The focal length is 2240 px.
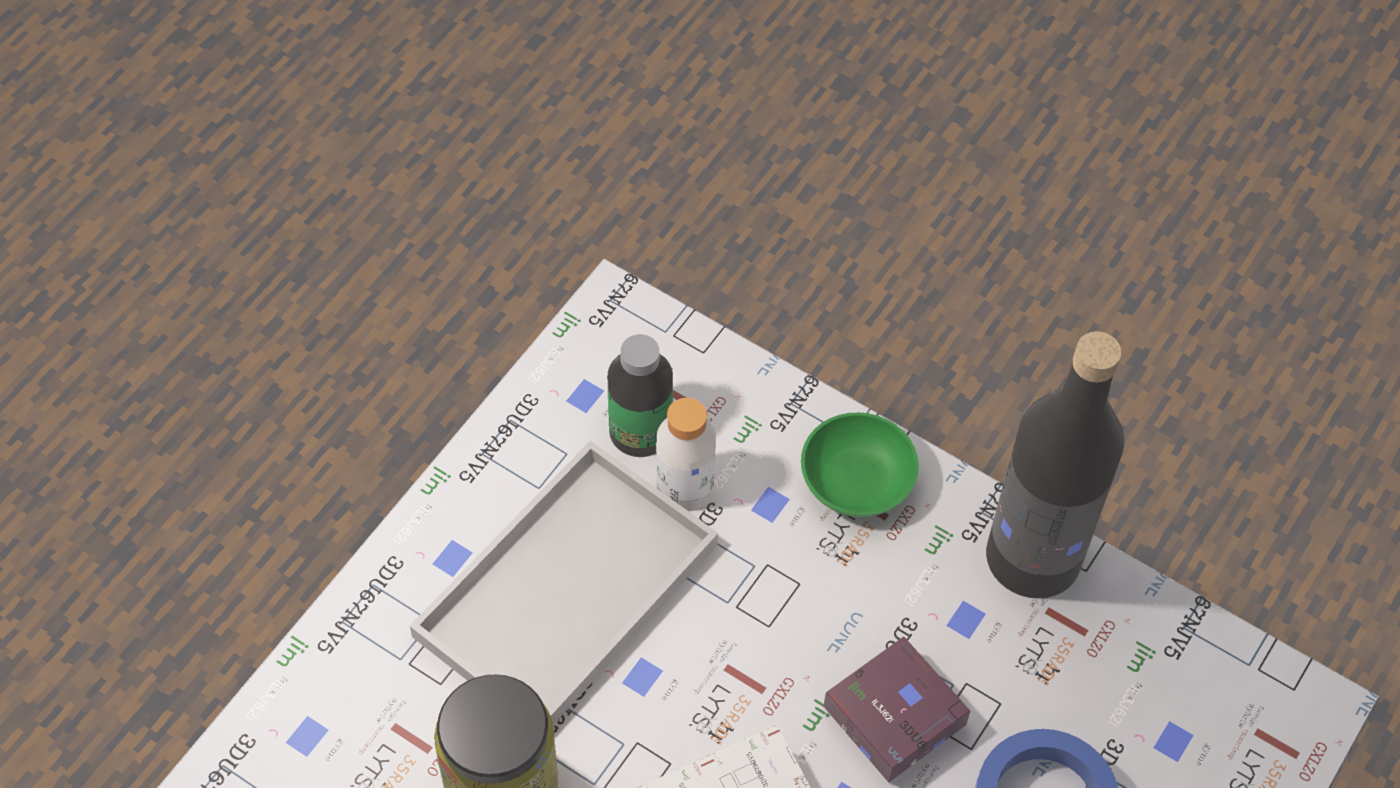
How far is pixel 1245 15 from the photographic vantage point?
10.207 ft

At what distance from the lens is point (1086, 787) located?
1.667 m

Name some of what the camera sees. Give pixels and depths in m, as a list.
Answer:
- tray [567, 581]: 1.745 m
- bottle [1058, 477]: 1.589 m

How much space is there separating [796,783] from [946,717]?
4.96 inches

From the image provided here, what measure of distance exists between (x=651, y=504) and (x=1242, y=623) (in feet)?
1.545

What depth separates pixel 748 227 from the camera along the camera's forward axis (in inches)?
114.43

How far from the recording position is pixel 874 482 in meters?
1.795

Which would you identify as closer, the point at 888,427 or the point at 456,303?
the point at 888,427

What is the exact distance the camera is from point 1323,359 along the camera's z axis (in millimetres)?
2817

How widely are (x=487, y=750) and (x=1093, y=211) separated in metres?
1.603

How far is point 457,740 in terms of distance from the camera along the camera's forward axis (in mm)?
1557

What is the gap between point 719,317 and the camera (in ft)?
9.294

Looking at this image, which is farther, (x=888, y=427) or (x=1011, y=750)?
(x=888, y=427)

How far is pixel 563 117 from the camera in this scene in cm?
299.5

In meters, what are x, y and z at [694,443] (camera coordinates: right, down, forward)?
(-0.004, 0.038, 1.707)

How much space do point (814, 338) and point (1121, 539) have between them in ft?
1.500

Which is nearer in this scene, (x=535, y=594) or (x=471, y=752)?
(x=471, y=752)

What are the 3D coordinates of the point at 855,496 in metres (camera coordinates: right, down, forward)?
(0.124, 0.082, 1.788)
